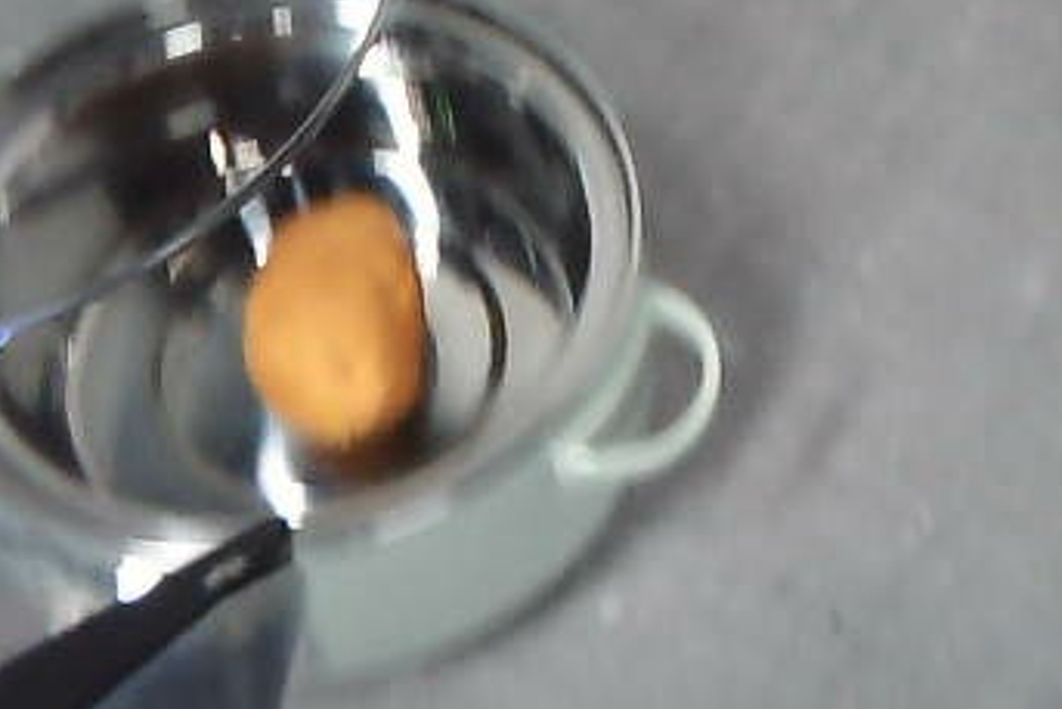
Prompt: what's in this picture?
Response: a blurry close-up of an orange-brown, potato-like object over a shiny metal pot with a pale green outside and a loop handle, on a grey surface.

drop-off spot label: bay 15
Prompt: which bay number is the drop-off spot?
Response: bay 15

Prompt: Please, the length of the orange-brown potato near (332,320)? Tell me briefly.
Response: Probably 3.9 inches.

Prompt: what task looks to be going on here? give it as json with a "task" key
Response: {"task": "putting an orange-brown object into a pot or taking it out"}

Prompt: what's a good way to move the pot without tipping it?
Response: hold it by its handles and keep it level

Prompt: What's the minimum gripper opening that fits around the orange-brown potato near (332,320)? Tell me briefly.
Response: About 2.5 inches.

